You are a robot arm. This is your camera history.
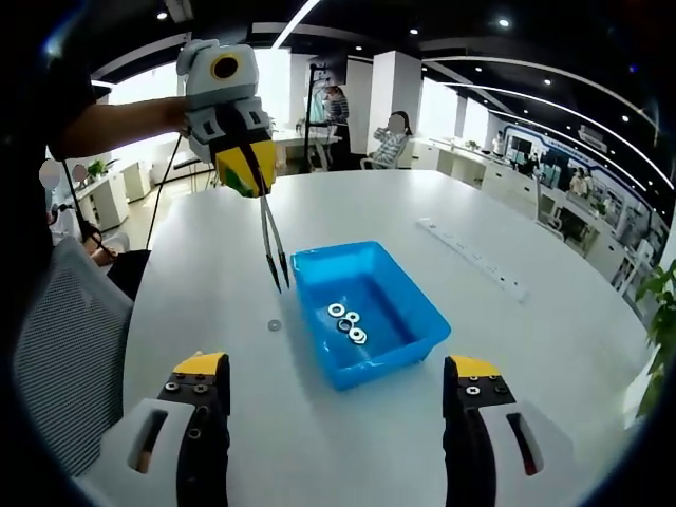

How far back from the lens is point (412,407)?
Around 0.169 m.
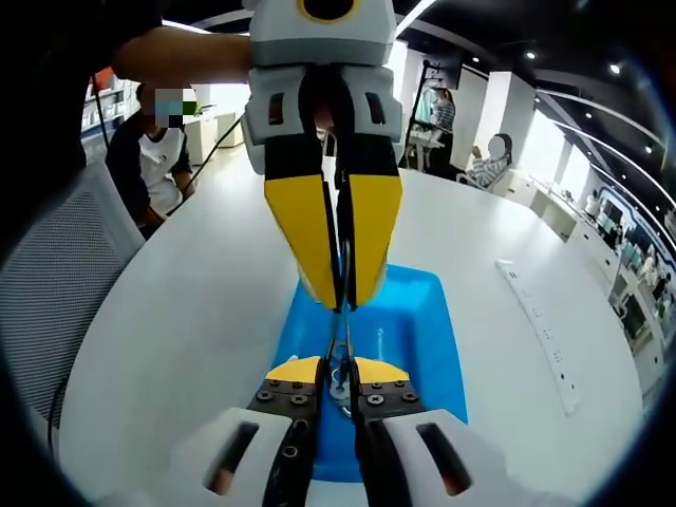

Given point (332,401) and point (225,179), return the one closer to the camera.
Point (332,401).
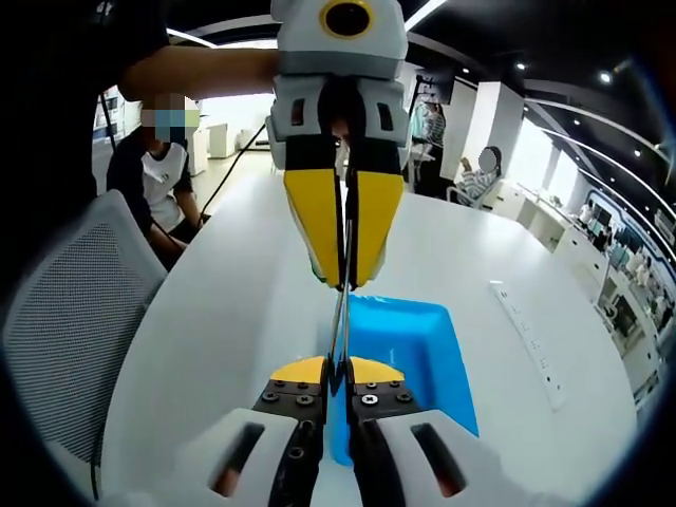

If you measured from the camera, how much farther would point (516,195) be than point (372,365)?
Around 2.114 m.
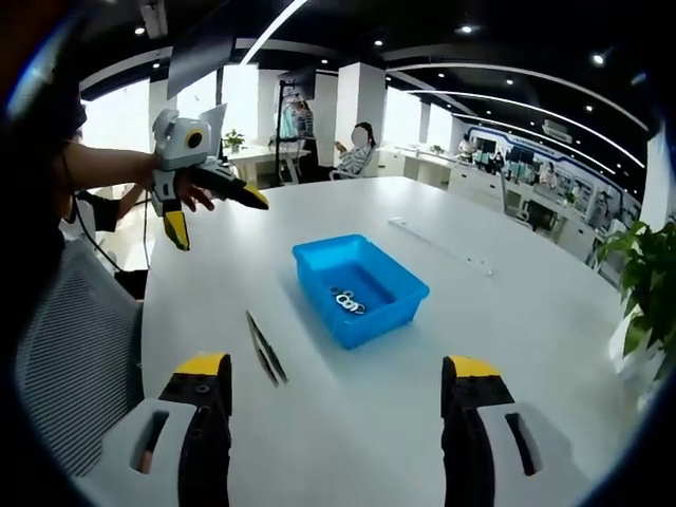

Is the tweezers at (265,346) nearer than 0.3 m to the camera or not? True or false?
True.
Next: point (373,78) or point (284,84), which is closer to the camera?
Point (284,84).
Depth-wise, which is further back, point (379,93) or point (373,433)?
Point (379,93).
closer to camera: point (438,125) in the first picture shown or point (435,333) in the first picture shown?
Point (435,333) in the first picture shown.
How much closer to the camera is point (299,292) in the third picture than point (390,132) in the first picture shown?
1.523 m.
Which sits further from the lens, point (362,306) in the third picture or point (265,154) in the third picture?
Point (265,154) in the third picture.
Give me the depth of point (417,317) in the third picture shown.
Around 0.238 m.
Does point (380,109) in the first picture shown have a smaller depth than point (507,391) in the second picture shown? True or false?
False.
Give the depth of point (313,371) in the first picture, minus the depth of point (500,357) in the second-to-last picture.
-0.039 m.
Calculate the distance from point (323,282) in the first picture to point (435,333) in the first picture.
Around 0.157 m.
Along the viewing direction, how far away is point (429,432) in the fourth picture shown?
Around 0.149 m.
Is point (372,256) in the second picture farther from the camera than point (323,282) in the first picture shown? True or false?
False.
